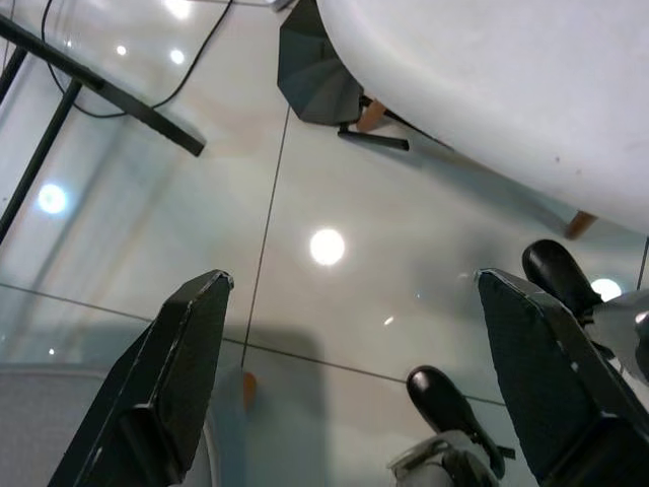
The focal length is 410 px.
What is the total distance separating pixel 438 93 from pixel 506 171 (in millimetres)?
74

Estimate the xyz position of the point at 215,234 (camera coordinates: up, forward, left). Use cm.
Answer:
(1.5, 76.6, 20.8)

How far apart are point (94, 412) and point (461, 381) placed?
2.206 ft

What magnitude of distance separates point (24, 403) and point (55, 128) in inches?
24.31

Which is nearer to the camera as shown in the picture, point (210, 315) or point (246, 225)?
point (210, 315)

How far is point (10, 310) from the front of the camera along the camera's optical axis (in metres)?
0.811

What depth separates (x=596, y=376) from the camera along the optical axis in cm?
7.0

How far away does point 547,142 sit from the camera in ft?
0.875

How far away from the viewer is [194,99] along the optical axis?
0.803m

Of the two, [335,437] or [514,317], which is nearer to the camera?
[514,317]

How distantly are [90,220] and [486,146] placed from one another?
78.2 centimetres

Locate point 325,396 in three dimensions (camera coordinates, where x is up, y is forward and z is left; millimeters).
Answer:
(-257, 691, 5)

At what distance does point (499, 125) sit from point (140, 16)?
0.844 meters

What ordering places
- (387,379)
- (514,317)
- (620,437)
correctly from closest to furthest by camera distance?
1. (620,437)
2. (514,317)
3. (387,379)

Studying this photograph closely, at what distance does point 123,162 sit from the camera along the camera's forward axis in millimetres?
816

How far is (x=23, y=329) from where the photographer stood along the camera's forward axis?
0.802 metres

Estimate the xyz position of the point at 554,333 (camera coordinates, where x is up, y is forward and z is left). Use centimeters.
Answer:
(-1.7, 7.8, -4.3)

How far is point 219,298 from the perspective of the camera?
103 mm

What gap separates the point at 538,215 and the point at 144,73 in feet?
2.575

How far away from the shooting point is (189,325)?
0.082 m

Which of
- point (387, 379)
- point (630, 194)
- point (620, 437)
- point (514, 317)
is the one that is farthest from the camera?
point (387, 379)

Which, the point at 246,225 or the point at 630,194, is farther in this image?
the point at 246,225

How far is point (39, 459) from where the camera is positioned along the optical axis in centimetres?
35.5
